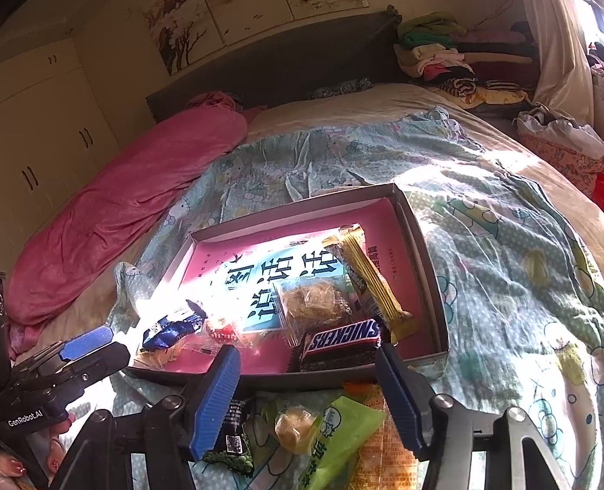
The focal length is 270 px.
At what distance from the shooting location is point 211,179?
65.8 cm

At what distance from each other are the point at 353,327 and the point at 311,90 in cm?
196.3

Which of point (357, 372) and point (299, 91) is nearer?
point (357, 372)

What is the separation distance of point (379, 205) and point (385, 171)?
0.462 feet

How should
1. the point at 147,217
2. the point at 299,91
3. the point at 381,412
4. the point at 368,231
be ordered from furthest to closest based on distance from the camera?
the point at 299,91 → the point at 147,217 → the point at 368,231 → the point at 381,412

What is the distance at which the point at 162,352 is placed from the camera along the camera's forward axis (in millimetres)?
228

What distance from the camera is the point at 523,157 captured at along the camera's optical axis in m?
0.349

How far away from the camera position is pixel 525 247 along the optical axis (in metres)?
0.197

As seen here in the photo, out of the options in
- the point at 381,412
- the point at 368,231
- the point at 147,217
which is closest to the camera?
the point at 381,412

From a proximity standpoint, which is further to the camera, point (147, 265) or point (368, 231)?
point (147, 265)

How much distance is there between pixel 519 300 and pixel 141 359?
373 mm

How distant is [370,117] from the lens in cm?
76.4

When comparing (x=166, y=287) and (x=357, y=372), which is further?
(x=166, y=287)

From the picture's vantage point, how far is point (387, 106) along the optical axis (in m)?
0.864

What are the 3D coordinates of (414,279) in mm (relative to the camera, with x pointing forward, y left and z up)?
(219, -100, -28)

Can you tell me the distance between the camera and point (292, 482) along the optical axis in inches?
5.05

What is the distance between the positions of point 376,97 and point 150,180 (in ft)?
3.296

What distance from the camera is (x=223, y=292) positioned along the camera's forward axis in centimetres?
29.9

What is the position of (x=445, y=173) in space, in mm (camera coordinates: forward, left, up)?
(372, -225, 121)

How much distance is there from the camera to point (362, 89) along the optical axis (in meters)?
1.433

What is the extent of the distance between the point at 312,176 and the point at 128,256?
45.8 centimetres

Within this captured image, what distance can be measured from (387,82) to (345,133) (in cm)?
141.0

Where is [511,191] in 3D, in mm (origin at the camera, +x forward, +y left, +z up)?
(272, -278, 83)
